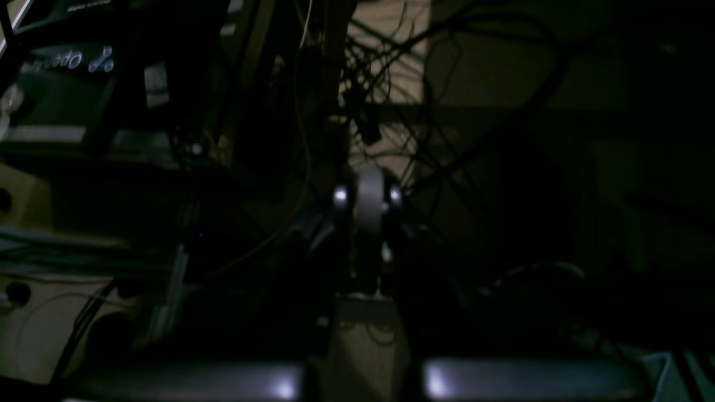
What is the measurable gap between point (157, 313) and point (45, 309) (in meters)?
0.406

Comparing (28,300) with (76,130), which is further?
(28,300)

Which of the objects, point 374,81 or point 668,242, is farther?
point 374,81

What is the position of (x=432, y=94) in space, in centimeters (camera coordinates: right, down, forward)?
(16.5, -26.5, 73.0)

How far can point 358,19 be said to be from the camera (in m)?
0.850

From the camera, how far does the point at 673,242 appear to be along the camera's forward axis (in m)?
0.534

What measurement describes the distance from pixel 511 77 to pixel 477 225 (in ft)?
1.197

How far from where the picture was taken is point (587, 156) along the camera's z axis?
61.0 centimetres

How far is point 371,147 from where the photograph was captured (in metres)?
0.720

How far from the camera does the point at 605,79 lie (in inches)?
25.63

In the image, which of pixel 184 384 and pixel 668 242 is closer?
pixel 184 384

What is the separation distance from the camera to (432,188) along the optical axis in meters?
0.659

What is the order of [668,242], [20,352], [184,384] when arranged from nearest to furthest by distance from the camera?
[184,384]
[668,242]
[20,352]

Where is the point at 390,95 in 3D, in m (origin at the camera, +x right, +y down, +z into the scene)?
(0.066, -0.269, 0.752)

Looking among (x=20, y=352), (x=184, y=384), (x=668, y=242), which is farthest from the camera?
(x=20, y=352)

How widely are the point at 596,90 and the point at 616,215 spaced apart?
282 mm

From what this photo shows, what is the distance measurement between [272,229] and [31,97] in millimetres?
568

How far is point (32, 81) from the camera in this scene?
63.9 cm

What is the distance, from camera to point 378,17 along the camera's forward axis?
83.7 cm

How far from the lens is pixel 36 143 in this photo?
1.875 ft

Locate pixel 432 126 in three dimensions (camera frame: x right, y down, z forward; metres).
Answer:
(0.159, -0.180, 0.705)

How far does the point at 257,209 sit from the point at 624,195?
0.766 metres

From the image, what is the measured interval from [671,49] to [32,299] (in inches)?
65.01
